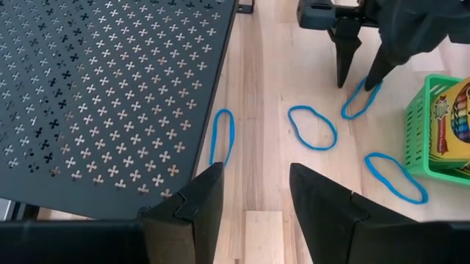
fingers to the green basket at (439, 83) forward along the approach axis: 16.3 cm
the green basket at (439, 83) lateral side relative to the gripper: right
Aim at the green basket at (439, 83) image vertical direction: up
